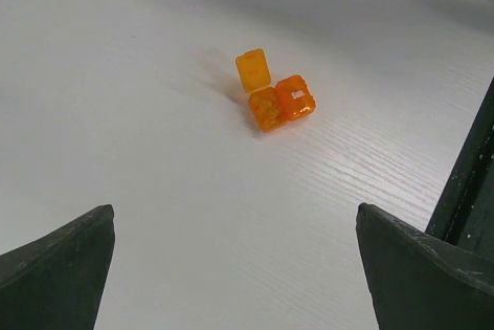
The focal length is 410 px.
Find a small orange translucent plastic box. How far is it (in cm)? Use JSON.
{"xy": [287, 102], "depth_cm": 39.5}
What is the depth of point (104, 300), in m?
0.381
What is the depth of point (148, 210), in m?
0.398
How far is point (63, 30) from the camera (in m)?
0.444
